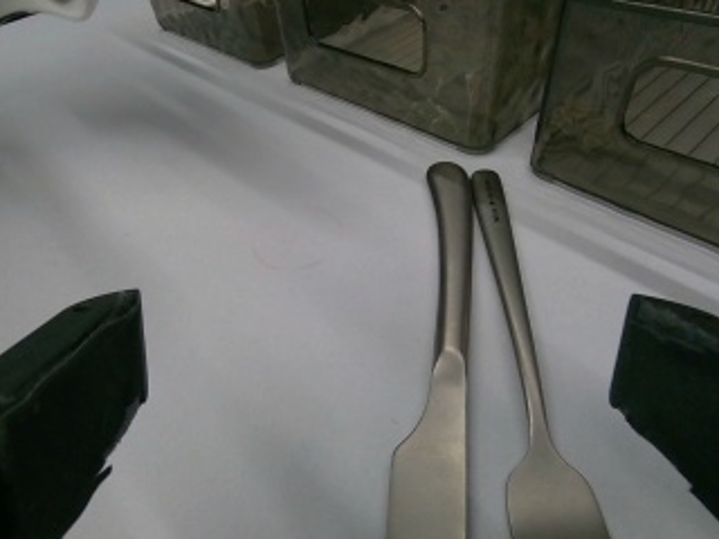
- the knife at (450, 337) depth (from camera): 6.5 in
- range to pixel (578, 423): 5.7 in
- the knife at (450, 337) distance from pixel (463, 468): 1.7 in
